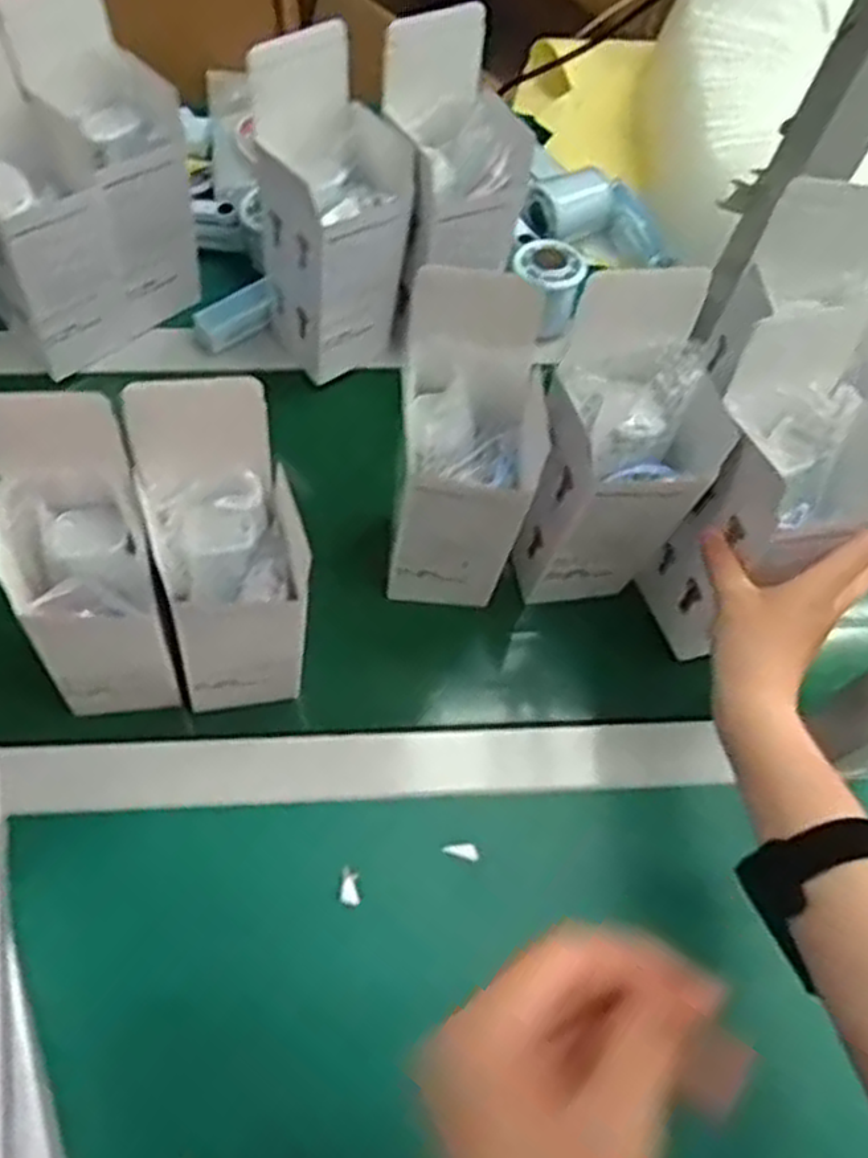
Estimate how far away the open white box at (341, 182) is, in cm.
65.4
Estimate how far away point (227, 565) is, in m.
0.49
